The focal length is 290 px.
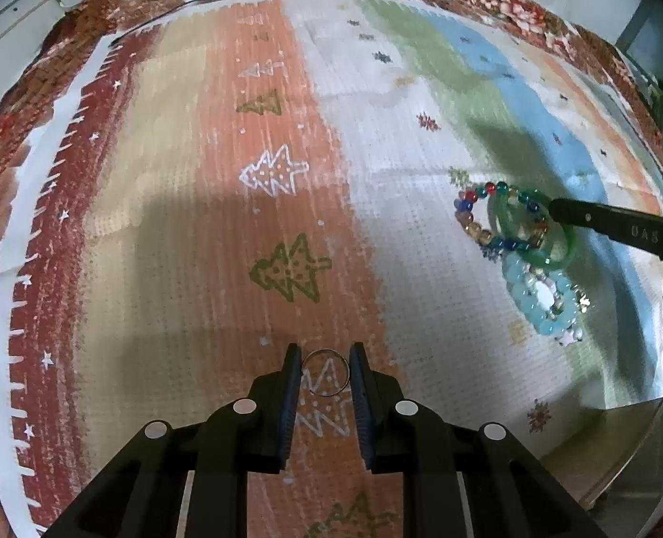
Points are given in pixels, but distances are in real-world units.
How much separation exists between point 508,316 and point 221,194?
0.196 metres

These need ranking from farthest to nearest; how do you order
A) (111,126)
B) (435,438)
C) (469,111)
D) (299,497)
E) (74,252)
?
(469,111), (111,126), (74,252), (299,497), (435,438)

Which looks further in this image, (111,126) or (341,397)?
(111,126)

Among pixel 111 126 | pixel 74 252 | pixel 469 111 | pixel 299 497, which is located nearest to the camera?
pixel 299 497

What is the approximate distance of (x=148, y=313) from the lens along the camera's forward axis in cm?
13.6

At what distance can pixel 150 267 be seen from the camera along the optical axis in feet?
0.479

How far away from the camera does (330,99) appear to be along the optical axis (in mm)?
210

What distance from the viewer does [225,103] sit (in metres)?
0.200

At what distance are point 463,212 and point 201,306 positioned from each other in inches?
6.86

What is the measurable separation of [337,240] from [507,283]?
0.116m

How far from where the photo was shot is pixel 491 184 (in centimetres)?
19.5

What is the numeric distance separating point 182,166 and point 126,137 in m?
0.083

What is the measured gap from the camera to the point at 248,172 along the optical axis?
17.5cm

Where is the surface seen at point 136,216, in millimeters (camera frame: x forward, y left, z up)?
(158, 126, 36)

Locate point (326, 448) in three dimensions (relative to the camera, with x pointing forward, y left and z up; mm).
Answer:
(119, 2, -84)

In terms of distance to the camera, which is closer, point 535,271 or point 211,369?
point 211,369

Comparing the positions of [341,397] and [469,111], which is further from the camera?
[469,111]

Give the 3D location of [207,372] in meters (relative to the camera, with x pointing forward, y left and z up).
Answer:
(0.129, 0.061, -0.051)

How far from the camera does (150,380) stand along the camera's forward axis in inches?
4.83

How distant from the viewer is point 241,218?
6.40 inches

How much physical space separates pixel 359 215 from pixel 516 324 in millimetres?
123

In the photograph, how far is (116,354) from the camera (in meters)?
0.125

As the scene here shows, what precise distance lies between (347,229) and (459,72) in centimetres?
27.6
